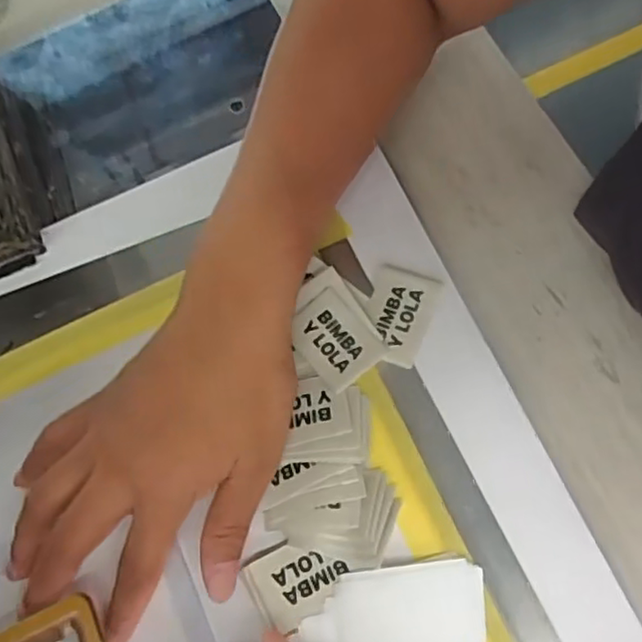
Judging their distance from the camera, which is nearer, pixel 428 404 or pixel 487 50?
pixel 428 404

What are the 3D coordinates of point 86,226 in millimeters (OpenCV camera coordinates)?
(-130, -52, 397)

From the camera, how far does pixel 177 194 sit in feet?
1.297

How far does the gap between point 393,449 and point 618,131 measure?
2.091 ft

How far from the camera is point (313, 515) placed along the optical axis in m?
0.296

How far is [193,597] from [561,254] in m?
0.260

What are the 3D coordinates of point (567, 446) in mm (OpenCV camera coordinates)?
(126, 64, 308)

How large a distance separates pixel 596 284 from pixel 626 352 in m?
0.042

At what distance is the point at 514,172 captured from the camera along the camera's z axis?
1.232 ft

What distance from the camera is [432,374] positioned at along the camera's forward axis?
317 mm

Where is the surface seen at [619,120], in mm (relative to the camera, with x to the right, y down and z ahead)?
(372, -243, 761)

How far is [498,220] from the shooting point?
1.192 feet

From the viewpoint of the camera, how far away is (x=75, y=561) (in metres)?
0.301

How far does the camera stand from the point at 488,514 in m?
0.291

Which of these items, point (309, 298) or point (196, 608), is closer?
point (196, 608)

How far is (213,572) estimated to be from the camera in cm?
28.8

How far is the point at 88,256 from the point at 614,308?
29.4 centimetres

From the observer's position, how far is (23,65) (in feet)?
1.489

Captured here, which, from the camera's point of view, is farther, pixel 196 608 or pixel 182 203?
pixel 182 203

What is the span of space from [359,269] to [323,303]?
0.029 m

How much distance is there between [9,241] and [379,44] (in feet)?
0.732
